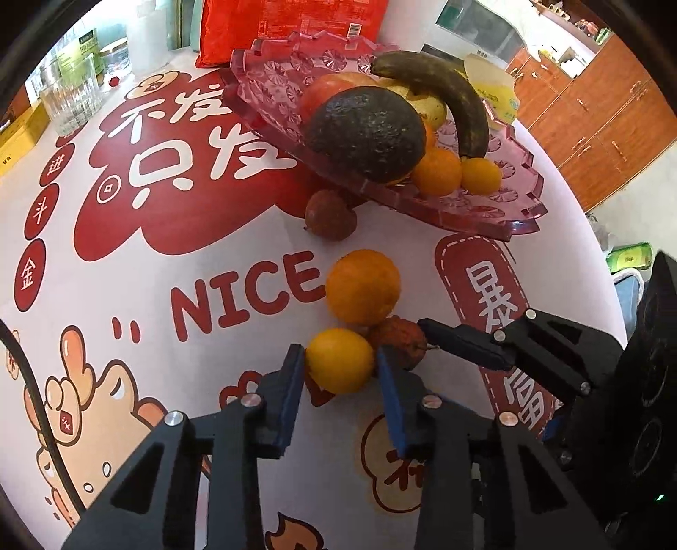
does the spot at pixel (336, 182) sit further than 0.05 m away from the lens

Yes

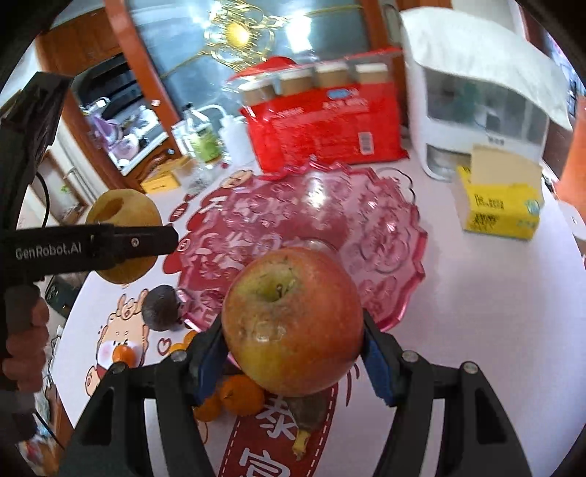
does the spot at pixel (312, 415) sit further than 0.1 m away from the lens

Yes

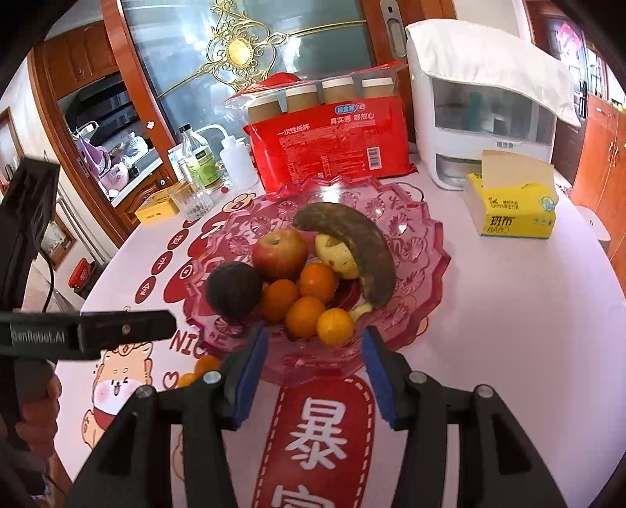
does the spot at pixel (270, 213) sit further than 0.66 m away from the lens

No

